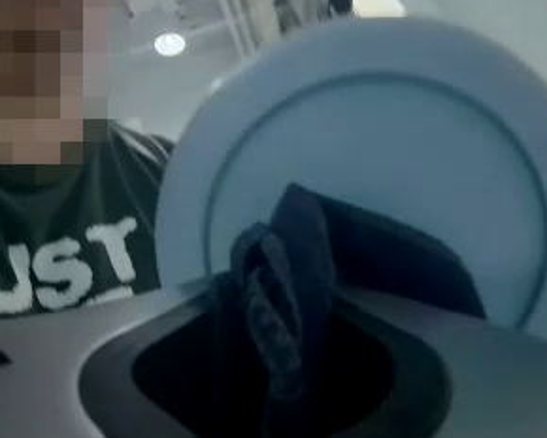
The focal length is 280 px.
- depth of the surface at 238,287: 98 millimetres
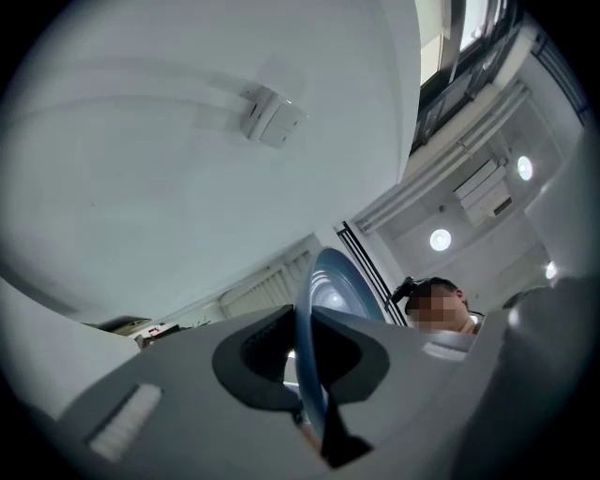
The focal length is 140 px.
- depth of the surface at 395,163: 948 millimetres
